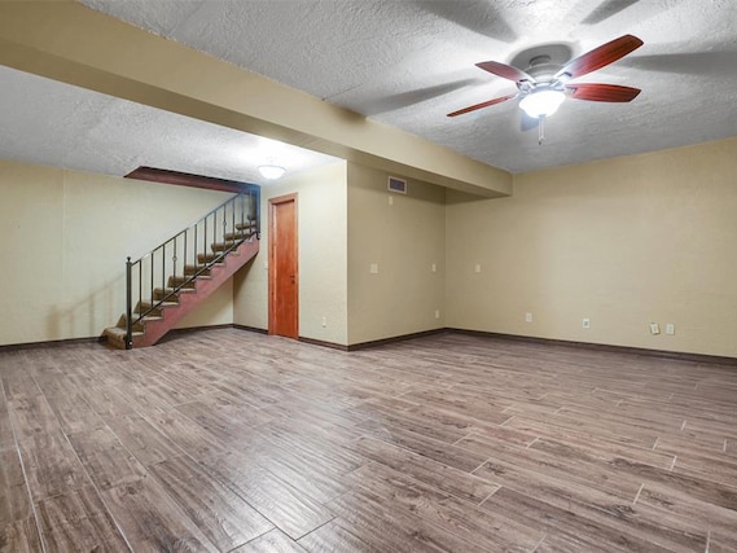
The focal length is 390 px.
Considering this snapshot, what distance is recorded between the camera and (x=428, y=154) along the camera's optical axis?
479cm

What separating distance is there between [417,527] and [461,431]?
3.64 ft

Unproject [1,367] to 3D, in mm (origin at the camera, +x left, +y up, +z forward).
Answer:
(4237, -1047, 4476)

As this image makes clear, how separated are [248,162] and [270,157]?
46cm

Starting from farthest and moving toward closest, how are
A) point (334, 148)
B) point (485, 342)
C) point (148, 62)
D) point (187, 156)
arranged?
point (485, 342) > point (187, 156) > point (334, 148) > point (148, 62)

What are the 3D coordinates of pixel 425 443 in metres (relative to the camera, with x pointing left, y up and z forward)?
(-0.36, -1.07, 2.53)

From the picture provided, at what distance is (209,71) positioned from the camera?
2.84 metres

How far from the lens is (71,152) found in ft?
16.3

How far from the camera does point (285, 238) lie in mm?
6588

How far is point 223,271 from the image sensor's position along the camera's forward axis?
672 centimetres

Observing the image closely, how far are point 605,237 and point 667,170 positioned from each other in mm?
1077

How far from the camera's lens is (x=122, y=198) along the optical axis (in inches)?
250

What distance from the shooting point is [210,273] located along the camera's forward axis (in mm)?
6638

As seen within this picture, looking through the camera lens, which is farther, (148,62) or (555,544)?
(148,62)

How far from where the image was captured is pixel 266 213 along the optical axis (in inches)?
276

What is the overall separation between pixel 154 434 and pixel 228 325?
5230mm

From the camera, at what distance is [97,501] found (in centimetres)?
185

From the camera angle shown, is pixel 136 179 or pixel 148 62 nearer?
pixel 148 62

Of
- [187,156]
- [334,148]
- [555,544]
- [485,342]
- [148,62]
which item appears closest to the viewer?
[555,544]

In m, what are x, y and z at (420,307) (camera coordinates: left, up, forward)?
(-0.88, -0.53, 6.73)

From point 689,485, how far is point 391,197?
492 centimetres

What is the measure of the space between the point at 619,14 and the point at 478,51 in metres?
0.84
